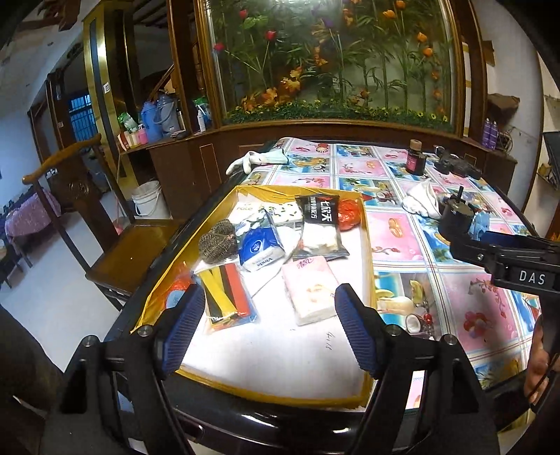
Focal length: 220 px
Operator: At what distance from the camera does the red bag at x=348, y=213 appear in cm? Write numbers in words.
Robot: Thirty-two centimetres
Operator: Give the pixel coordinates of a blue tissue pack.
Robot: x=260, y=250
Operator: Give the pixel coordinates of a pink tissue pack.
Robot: x=310, y=290
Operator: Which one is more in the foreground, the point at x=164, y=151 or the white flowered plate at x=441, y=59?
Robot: Not in frame
